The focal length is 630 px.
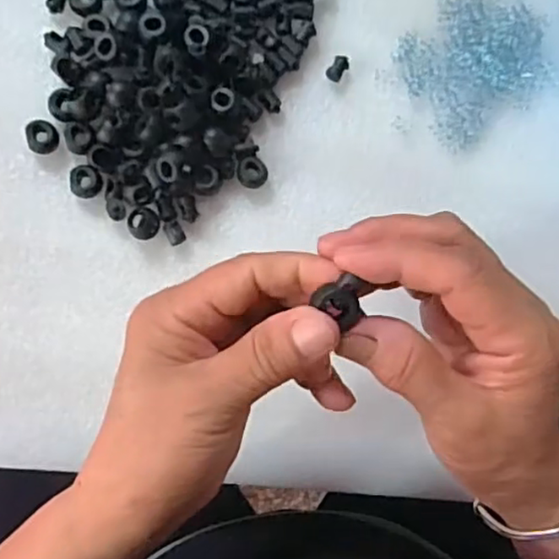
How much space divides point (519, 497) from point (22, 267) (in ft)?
0.924

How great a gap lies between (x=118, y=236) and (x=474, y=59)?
0.237 meters

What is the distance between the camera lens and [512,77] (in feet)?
1.291

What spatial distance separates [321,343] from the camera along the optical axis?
0.215 m

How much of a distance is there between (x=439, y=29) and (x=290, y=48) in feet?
0.305

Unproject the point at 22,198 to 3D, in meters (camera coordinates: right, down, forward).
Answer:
(-0.142, -0.043, 0.364)

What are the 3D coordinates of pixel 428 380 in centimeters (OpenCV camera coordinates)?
(5.4, 3.7, 22.1)

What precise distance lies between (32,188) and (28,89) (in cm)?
5.7

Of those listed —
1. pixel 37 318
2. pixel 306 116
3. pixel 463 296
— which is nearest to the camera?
pixel 463 296

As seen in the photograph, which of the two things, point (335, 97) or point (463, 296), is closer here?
point (463, 296)

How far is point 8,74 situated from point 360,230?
0.253 meters

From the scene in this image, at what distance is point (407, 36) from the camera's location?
0.397 m

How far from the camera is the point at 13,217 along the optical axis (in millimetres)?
361

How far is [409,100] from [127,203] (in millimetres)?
180

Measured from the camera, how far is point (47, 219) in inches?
14.35

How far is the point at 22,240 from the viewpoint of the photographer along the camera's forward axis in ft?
1.181

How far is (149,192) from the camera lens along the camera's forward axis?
1.182ft

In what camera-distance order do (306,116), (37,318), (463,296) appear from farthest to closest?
(306,116)
(37,318)
(463,296)

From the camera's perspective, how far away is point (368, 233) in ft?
0.746

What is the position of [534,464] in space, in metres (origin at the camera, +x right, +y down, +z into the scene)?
(0.100, 0.073, 0.234)

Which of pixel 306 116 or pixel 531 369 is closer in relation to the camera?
pixel 531 369

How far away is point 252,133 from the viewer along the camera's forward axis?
0.381 meters

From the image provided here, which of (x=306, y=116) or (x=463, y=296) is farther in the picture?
(x=306, y=116)
